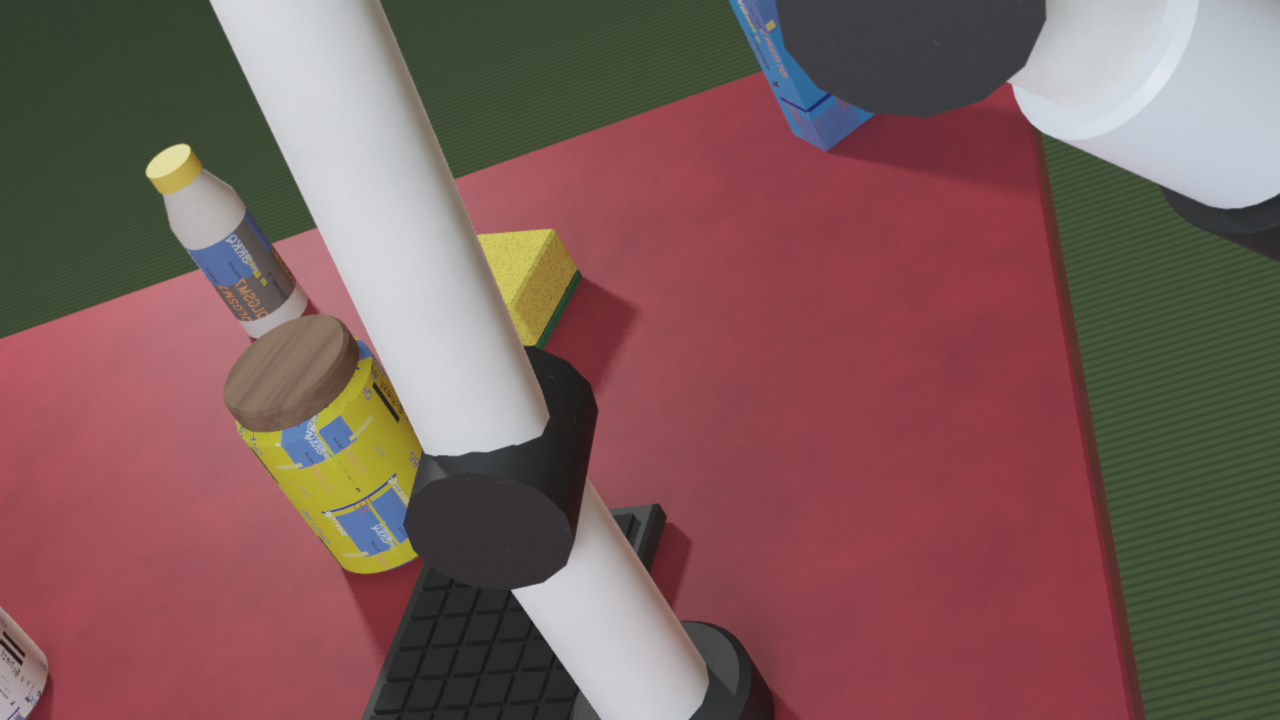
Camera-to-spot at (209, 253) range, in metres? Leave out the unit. 1.32
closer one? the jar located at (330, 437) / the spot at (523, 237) jar located at (330, 437)
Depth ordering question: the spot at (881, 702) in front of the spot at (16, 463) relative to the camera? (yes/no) yes
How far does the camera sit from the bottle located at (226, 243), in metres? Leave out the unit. 1.32
